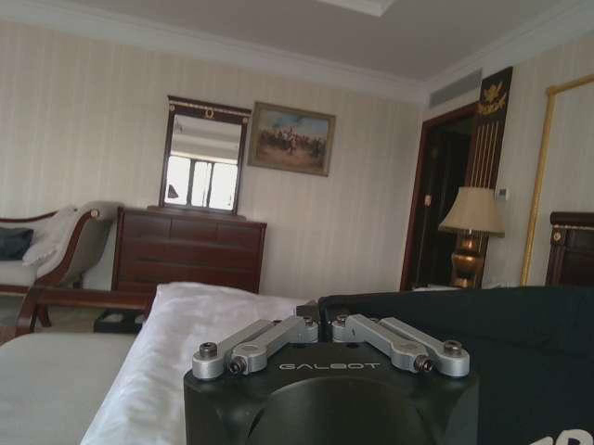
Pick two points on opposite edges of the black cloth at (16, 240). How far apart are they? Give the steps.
Physical size ≈ 23.1 cm
Opposite edges: (16, 228), (16, 260)
Apparent size = 260 - 228 = 32 px
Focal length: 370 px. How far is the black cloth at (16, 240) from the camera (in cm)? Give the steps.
Distance = focal length · physical size / apparent size = 370 · 23.1 / 32 = 267.1 cm
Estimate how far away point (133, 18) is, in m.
3.072
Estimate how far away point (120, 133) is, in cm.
317.1
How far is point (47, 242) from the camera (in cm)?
265.9
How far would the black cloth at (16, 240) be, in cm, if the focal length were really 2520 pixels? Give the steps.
Distance = focal length · physical size / apparent size = 2520 · 23.1 / 32 = 1819.1 cm
